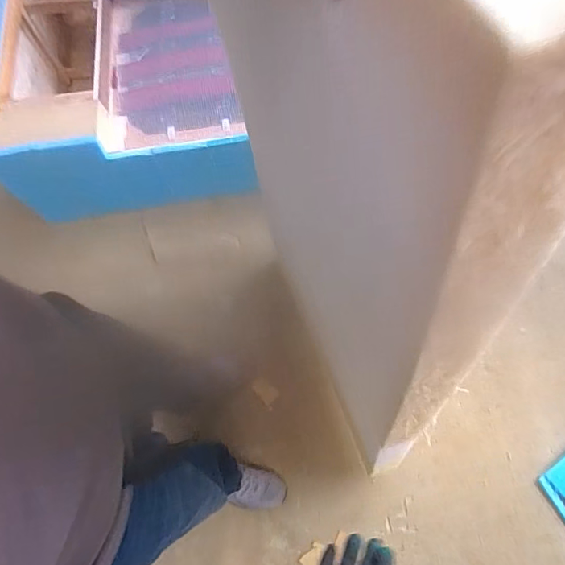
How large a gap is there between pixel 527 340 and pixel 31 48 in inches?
75.92

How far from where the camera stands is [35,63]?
5.845 ft

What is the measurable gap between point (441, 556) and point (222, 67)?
5.122 ft

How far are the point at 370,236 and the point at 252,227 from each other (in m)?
0.42

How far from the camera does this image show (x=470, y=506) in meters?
1.20

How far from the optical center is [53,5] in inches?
66.91

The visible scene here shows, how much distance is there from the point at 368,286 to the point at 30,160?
1.10 metres

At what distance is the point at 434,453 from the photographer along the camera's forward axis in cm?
129.1

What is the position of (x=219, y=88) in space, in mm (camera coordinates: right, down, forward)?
(-188, -595, 1497)

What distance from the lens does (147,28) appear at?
167.1cm

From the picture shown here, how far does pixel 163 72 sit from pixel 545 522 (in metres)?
1.73

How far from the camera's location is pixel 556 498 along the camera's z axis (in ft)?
3.74

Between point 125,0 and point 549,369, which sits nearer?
point 549,369

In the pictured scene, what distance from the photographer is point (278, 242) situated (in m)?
1.67

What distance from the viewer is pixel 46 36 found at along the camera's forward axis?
1811mm

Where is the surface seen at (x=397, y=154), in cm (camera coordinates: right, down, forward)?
(35.2, -38.3, 138.7)

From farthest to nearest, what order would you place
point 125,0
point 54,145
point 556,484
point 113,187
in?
point 125,0 > point 113,187 > point 54,145 > point 556,484

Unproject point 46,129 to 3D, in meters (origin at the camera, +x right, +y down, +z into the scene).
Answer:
(-0.675, -0.440, 1.453)

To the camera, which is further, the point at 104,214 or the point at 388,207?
the point at 104,214

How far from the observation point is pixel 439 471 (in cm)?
126.8

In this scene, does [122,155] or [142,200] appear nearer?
[122,155]

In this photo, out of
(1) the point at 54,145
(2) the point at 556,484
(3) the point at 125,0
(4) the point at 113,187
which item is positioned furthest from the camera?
(3) the point at 125,0

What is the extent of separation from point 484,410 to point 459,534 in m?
0.35
